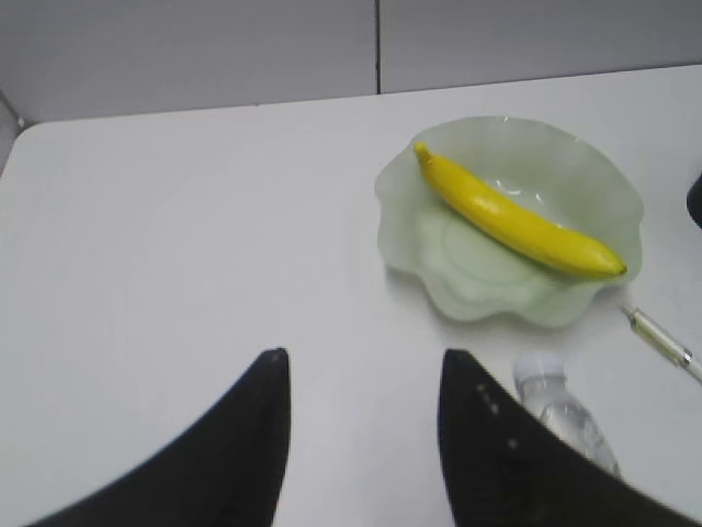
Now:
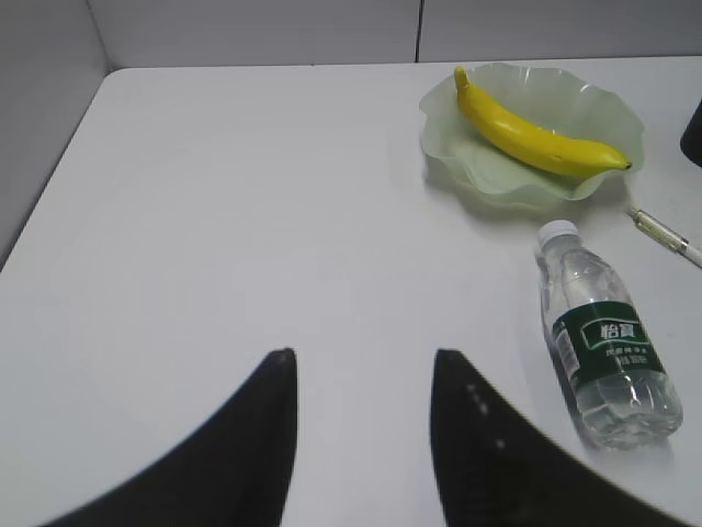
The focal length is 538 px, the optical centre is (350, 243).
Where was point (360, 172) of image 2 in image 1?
[311, 268]
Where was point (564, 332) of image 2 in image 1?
out of view
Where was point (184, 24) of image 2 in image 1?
[97, 73]
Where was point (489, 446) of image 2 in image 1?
on the gripper
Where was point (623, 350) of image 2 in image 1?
out of view
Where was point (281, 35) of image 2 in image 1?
[215, 75]
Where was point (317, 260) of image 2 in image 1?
hidden
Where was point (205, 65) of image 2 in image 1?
[132, 112]
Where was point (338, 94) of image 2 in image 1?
[287, 147]
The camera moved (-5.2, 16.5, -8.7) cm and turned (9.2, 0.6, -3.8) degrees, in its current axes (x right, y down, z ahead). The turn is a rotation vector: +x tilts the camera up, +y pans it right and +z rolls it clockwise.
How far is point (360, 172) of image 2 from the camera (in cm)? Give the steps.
In image 1: (311, 268)
Lens distortion: small
Corrected for the turn = (311, 268) rotated by (-9.2, -0.6, 3.8) degrees = (300, 353)
Shift in y = 353 − 172 = 181 px
Pixels from centre = 353 − 243 = 110 px
Depth = (focal length × move down − pixels from centre × move ahead) ÷ shift = (538 × 16.5 − 110 × (-8.7)) ÷ 181 = (8877 − (-957)) ÷ 181 = 9834 ÷ 181 = 54.3 cm
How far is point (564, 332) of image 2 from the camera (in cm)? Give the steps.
In image 1: out of view, so can't triangulate
Depth by eye ≈ 36.9 cm
